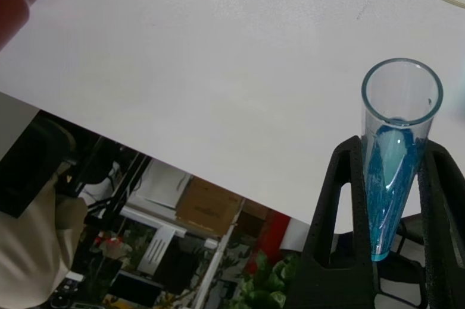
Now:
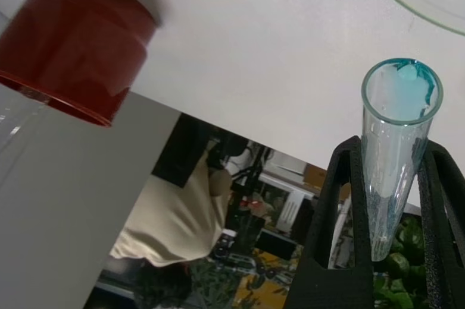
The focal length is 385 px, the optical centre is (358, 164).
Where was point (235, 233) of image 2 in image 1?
[82, 278]
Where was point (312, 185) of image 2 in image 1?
[186, 219]
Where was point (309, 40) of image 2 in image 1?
[247, 21]
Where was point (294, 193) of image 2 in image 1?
[163, 229]
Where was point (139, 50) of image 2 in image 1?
[21, 9]
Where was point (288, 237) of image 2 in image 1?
[152, 280]
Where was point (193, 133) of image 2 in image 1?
[40, 152]
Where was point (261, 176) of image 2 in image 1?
[123, 209]
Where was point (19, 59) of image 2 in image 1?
out of view
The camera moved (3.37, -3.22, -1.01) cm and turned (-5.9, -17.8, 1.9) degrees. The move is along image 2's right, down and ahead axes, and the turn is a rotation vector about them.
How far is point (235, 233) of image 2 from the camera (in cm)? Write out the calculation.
Match in image 1: (82, 278)
Lens distortion: small
Without the rotation = (82, 278) rotated by (5.9, 17.8, -1.9) degrees = (241, 228)
Shift in x = 241 - 235 = 6 px, too small to triangulate
Depth ~ 272.5 cm
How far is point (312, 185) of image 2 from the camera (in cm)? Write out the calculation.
Match in image 1: (186, 219)
Lens distortion: small
Without the rotation = (186, 219) rotated by (5.9, 17.8, -1.9) degrees = (318, 179)
Shift in x = 318 - 312 = 6 px, too small to triangulate
Depth ~ 256.1 cm
